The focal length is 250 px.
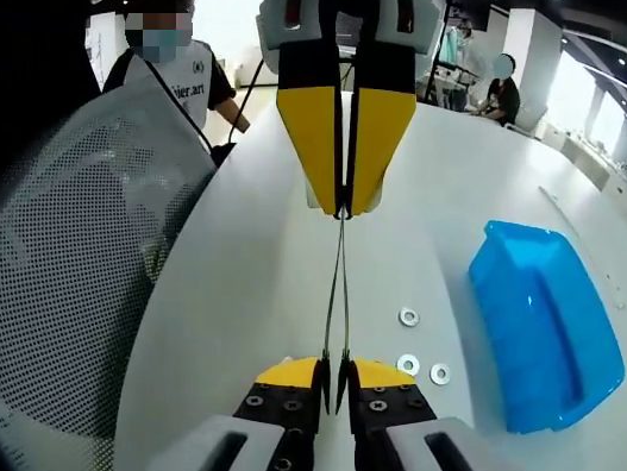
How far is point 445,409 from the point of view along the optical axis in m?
0.114

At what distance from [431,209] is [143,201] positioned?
30.7 cm

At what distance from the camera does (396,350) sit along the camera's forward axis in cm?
14.8

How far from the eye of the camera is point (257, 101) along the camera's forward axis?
10.512ft

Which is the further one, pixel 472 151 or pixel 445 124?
pixel 445 124

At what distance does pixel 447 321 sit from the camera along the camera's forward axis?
0.529 ft

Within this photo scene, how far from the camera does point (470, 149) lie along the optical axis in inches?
16.60

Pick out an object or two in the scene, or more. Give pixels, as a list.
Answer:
- tweezers [346,313]

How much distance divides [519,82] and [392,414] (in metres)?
4.441

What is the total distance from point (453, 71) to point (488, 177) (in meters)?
2.098

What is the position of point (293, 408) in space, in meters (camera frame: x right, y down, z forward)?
(-0.008, 0.054, 0.065)

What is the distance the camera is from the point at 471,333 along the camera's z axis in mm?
152

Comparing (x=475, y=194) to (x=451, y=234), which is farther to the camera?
(x=475, y=194)

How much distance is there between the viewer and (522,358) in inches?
4.10

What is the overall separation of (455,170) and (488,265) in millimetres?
230

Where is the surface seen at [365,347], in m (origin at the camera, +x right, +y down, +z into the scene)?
(0.033, 0.073, 0.150)

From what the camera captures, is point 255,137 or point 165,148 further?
point 255,137

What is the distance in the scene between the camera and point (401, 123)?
0.076 meters
